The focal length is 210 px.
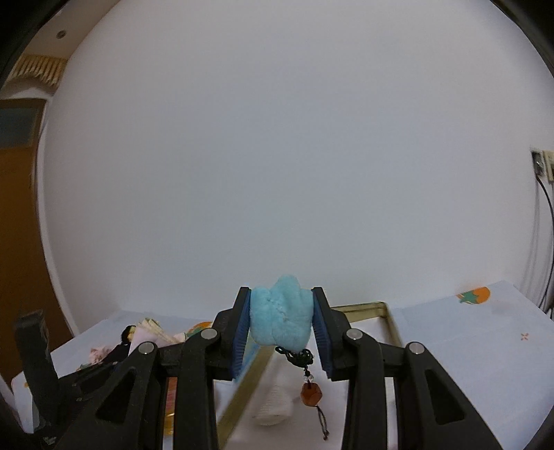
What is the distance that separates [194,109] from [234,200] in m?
0.18

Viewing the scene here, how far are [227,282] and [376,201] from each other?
11.46 inches

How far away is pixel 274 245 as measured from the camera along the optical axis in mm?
339

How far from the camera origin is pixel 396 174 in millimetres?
261

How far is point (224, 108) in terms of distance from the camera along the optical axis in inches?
11.63

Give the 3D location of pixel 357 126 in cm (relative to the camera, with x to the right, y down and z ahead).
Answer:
(11.1, -15.5, 25.6)

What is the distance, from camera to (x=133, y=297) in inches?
19.51

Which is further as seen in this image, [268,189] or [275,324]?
[268,189]

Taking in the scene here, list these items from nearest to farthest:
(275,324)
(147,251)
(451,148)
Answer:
(275,324) → (451,148) → (147,251)

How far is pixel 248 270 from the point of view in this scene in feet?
1.20

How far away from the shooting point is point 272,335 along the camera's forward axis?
0.310ft

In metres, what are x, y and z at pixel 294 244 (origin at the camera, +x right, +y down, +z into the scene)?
(0.026, 0.011, 0.330)

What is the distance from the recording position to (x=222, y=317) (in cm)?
8.5

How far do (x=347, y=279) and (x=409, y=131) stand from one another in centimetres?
24.7

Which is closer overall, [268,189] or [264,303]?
[264,303]

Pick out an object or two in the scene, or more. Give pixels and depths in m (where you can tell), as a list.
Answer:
- small orange-brown bead [311, 393]
- fluffy light-blue plush charm [279, 316]: 0.097 m

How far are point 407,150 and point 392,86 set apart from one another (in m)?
0.10

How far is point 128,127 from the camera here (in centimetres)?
35.2
